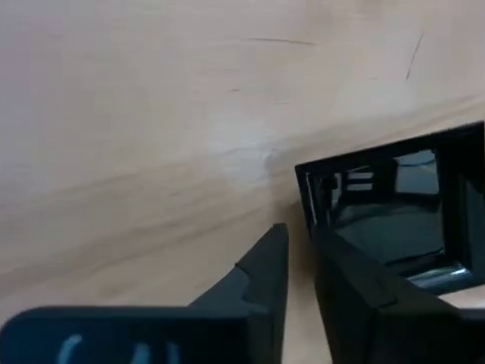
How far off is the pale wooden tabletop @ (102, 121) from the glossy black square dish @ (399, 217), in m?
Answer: around 0.099 m
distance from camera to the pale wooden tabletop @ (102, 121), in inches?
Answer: around 3.4 in
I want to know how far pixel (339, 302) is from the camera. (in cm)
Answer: around 7.4 cm
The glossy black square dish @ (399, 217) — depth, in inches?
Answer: around 4.4 in
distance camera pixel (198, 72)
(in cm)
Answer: around 9.7 cm
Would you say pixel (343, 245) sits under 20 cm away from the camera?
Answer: yes
